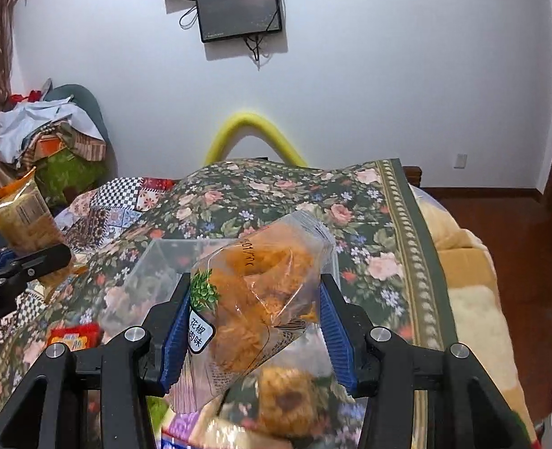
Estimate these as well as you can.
### the red packet located at <76, 336> further from lens than the spot at <435, 362>
Answer yes or no.
yes

### how far between the red packet located at <76, 336> and the spot at <140, 156>
(Unit: centimetres) Just the number.
146.2

### Tell me the distance between the camera and the spot at <144, 16>. (Unit: centimetres) Just the number.
103.7

### Estimate the distance from the camera to the spot at <140, 156>. (Unit: centimetres) Just the number.
151.8

### Tell me the distance from the viewpoint to the spot at <259, 252>. (Unit: centimetres) Just the number.
11.2

### Depth check: is the spot at <257, 248> in front of the spot at <323, 178> from the camera's point of view? Answer yes or no.
yes

### Tell me the distance between the camera and the spot at <298, 411>. (Unit: centimetres) Just the number.
18.7

### Please determine how far apart the spot at <259, 252> and the spot at <323, 178> are. (Unit: centimetres) Just the number.
60.9

